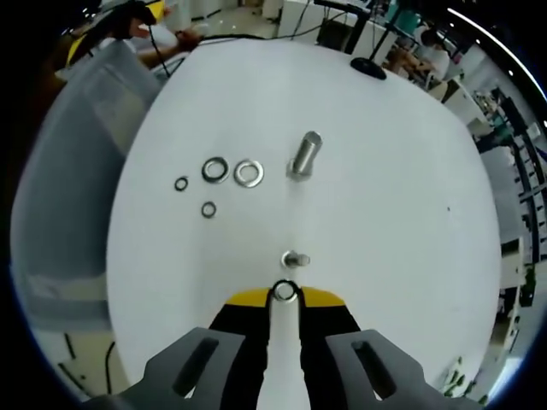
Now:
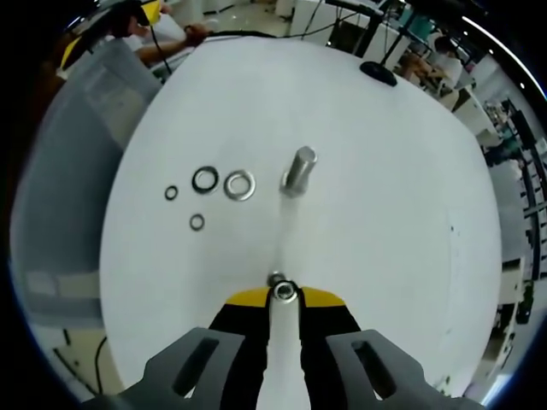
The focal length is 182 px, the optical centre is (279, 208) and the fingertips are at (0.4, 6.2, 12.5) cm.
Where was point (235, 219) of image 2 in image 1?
[245, 206]
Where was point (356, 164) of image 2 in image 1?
[355, 151]
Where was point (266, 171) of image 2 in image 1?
[272, 158]
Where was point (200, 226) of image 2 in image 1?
[211, 213]
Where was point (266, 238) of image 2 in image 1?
[275, 225]
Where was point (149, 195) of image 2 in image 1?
[157, 188]
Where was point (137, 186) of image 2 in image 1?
[144, 181]
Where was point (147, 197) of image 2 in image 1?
[156, 191]
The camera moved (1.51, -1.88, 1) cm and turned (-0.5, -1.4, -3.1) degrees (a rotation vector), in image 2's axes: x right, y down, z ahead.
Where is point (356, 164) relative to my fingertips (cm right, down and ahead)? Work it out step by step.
Match in image 1: (355, 151)
Lens distortion: too large to triangulate
Estimated depth: about 22.5 cm
Right of the camera: about 10.5 cm
Down from the camera: about -6.0 cm
From the fingertips = (right, down, depth) - fingertips = (10.5, -6.0, 22.5) - (0.4, 6.2, 12.5) = (10.1, -12.2, 10.0) cm
Would closing now pinch that exact spot? no
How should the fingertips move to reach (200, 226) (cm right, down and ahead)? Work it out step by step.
Match in image 1: (211, 213)
Lens distortion: small
With the camera's turn undone = (211, 213) rotated by (0.5, 1.4, 3.1) degrees = (216, 208)
Disparity in y = 208 - 226 = -18 px
Pixels from centre = 208 - 208 = 0 px
Depth = (focal length * move down - pixels from centre * move ahead) / disparity = (182 * (-1.88) - 0 * 1) / (-18) = (-342.16 - 0) / (-18) = -342.16 / (-18) = 19.0 cm
Right of the camera: about -8.9 cm
Down from the camera: about 2.0 cm
From the fingertips = (right, down, depth) - fingertips = (-8.9, 2.0, 19.0) - (0.4, 6.2, 12.5) = (-9.3, -4.2, 6.5) cm
Would closing now pinch that exact spot? no
